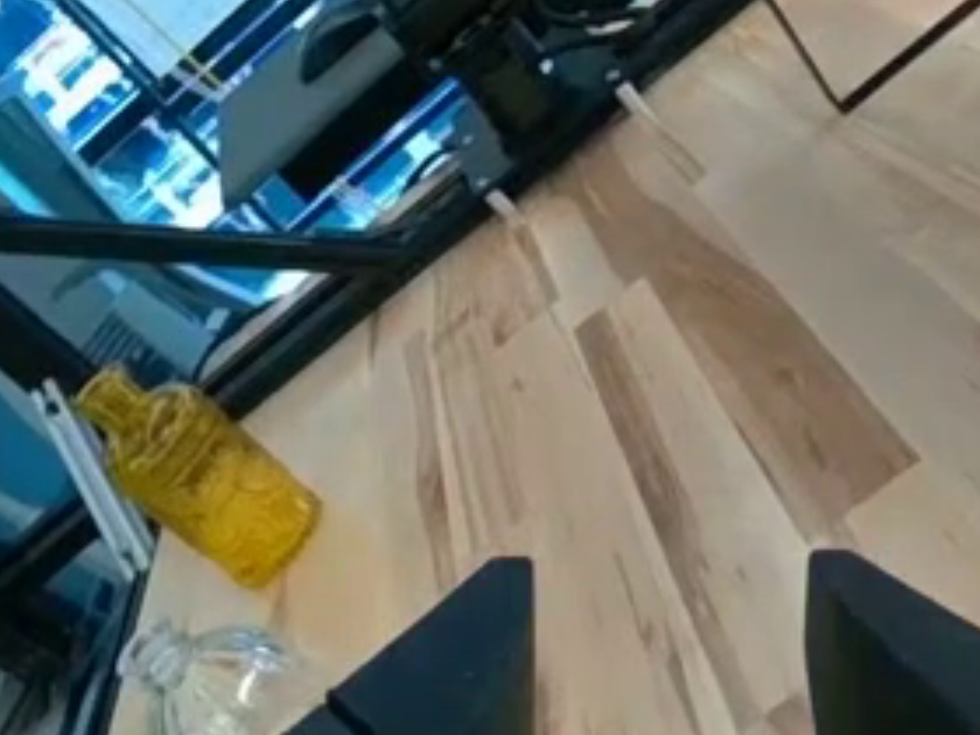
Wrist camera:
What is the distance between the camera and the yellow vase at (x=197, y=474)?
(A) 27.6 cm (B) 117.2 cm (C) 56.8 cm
C
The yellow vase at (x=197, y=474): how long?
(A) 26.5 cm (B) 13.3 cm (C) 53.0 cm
B
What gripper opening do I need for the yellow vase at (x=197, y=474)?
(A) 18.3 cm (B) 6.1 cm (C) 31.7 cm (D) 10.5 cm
B
